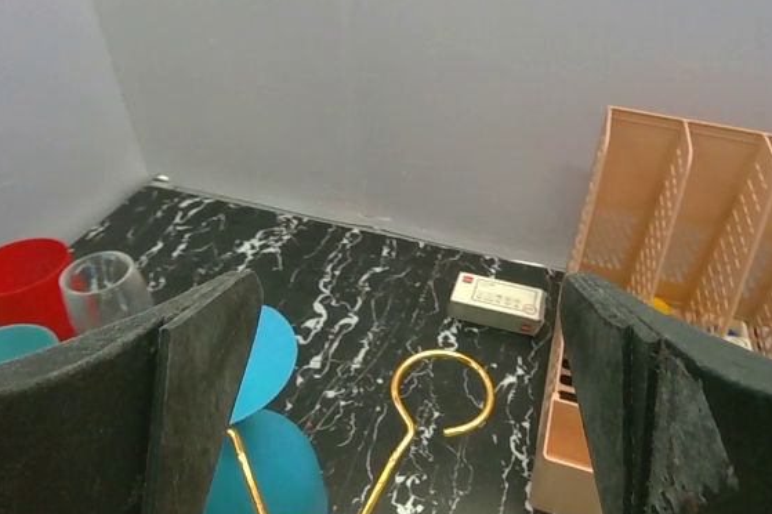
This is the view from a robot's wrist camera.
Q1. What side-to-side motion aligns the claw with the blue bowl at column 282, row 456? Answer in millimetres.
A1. Should be 78 millimetres left.

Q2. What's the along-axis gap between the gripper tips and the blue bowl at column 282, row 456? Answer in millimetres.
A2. Roughly 11 millimetres ahead of the tips.

